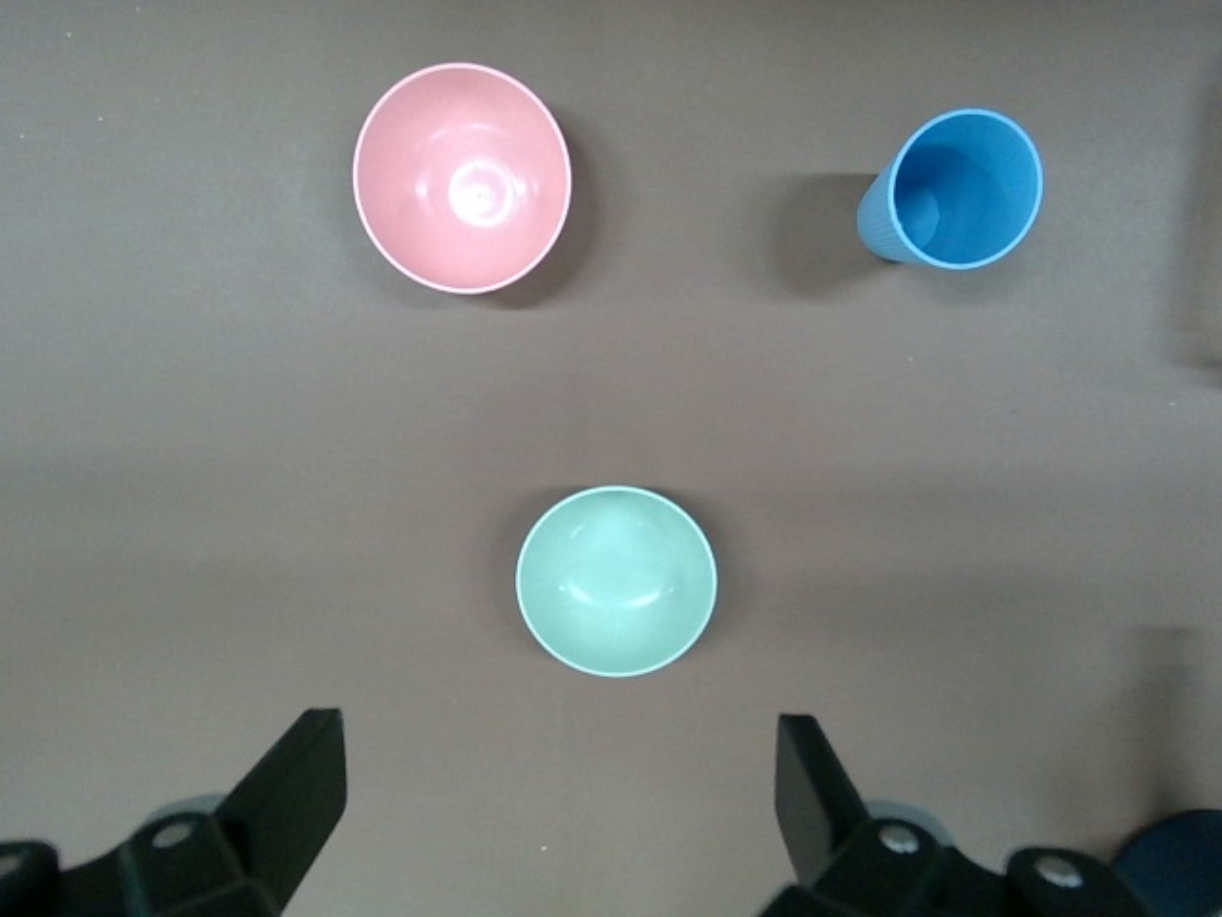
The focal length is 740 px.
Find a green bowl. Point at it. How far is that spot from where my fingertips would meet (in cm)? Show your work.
Where the fingertips would meet: pixel (567, 730), depth ≈ 16.4 cm
Green bowl: pixel (617, 572), depth ≈ 54.8 cm
Forward = object depth - fingertip depth = 54.8 - 16.4 = 38.4 cm
Right of the fingertips ≈ 1.2 cm
Down from the fingertips ≈ 2.2 cm
Total distance = √(forward² + right² + down²) = √(38.4² + 1.2² + 2.2²) = 38.5 cm
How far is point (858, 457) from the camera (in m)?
0.53
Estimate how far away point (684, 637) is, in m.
0.51
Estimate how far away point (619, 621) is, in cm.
54.5
